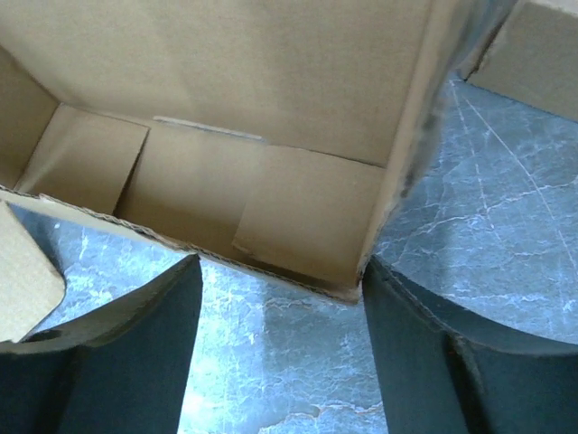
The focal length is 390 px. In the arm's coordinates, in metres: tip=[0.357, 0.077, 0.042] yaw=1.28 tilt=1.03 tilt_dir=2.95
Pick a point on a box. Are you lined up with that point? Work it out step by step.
Box: at (573, 58)
Going straight down, the gripper lands at: (291, 263)
Error right in the picture ≈ 0.101 m
Error up in the picture ≈ 0.067 m
Picture right, in the arm's axes = (cos(yaw), sin(yaw)) = (cos(1.28), sin(1.28)) = (0.287, 0.958)
Picture up, in the arm's axes = (-sin(yaw), cos(yaw)) = (-0.958, 0.287)
Move = error right × picture right + error up × picture up = 0.101 × (0.287, 0.958) + 0.067 × (-0.958, 0.287) = (-0.035, 0.116) m
New position = tip + move = (0.357, 0.077) + (-0.035, 0.116) = (0.322, 0.193) m
Distance to move = √((-0.035)² + 0.116²) = 0.121 m
Lined up (within 0.02 m)? 0.121 ≥ 0.02, so no
